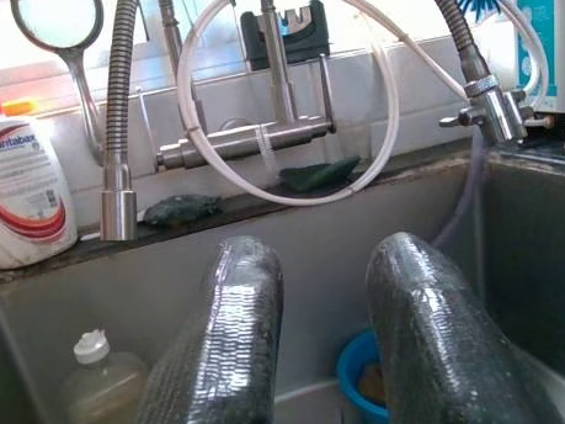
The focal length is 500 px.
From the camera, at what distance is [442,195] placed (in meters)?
0.544

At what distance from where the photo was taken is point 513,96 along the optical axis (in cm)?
38.1

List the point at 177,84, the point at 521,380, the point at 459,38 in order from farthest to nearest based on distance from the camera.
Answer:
the point at 177,84, the point at 459,38, the point at 521,380

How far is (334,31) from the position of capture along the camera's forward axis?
55.0 cm

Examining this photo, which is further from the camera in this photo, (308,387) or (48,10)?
(308,387)

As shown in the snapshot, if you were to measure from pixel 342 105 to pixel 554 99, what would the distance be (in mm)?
217

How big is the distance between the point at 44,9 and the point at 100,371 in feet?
1.128

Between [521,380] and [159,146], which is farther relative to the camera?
[159,146]

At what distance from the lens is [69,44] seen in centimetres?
48.9

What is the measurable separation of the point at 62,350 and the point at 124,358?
6.6 cm

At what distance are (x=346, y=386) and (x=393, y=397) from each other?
16.54 inches

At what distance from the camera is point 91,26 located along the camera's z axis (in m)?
0.491

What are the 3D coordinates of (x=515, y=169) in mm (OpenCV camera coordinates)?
(232, -42, 483)

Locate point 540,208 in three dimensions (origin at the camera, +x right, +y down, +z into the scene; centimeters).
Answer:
(24.7, -0.3, 46.0)

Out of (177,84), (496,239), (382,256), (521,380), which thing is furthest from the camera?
(496,239)

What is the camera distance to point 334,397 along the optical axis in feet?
1.727

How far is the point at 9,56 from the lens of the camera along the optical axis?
555 millimetres

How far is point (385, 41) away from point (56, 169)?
375mm

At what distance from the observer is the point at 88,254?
1.518ft

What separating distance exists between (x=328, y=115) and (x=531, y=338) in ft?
1.056

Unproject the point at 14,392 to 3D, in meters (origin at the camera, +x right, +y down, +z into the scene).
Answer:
(-0.241, 0.162, 0.433)

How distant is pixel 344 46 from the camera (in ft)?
1.811

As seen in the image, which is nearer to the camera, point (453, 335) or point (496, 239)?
point (453, 335)
